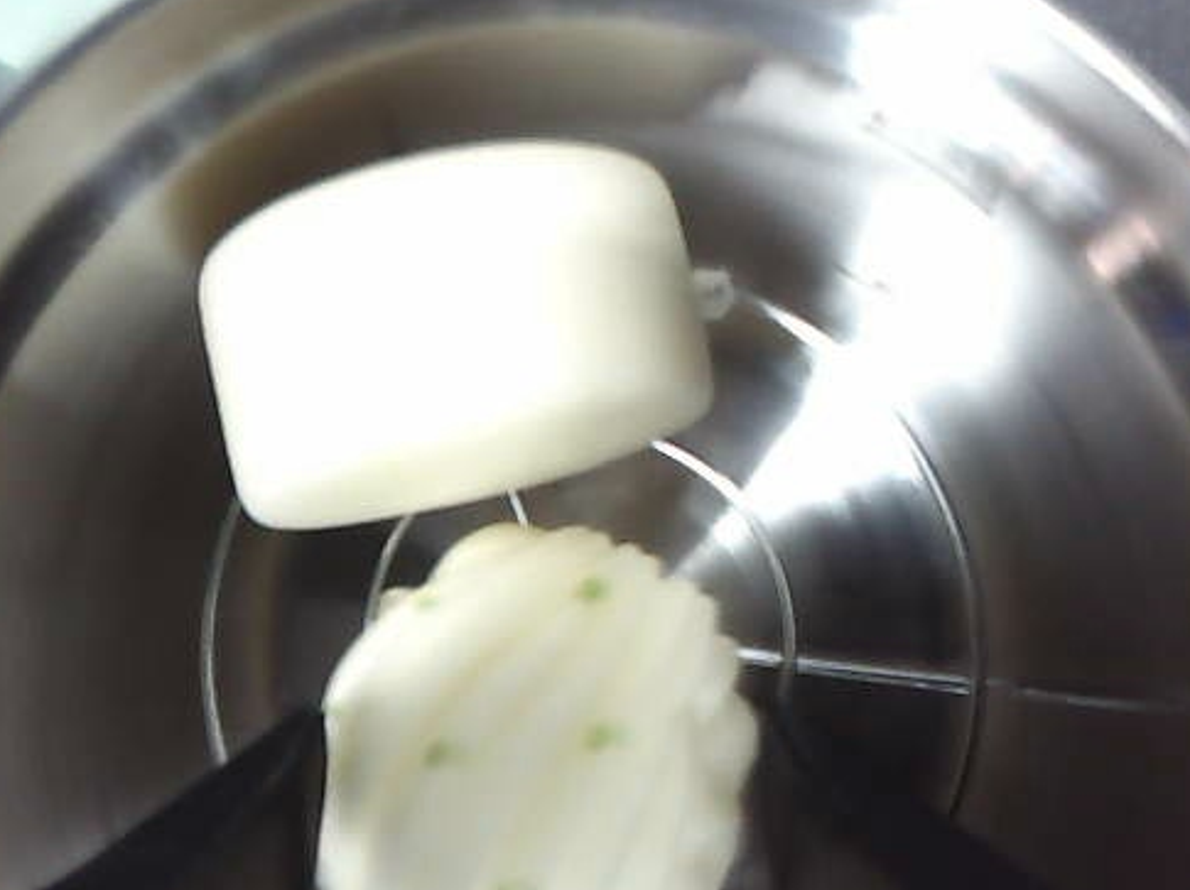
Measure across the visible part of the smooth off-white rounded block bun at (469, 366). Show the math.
True size ≈ 4.0 cm
Endpoints: (430, 154), (494, 496)
Size in the image = √((494 − 430)² + (496 − 154)²) = 348 px
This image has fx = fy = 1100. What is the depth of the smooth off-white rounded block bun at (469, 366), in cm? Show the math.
Depth = focal length × true size ÷ size in the image = 1100 × 4.0 ÷ 348 = 12.6 cm
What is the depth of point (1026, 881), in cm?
8.3
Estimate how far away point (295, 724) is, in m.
0.12
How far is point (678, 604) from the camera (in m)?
0.13
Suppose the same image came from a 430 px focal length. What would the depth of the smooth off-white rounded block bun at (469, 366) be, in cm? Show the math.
Depth = focal length × true size ÷ size in the image = 430 × 4.0 ÷ 348 = 4.9 cm
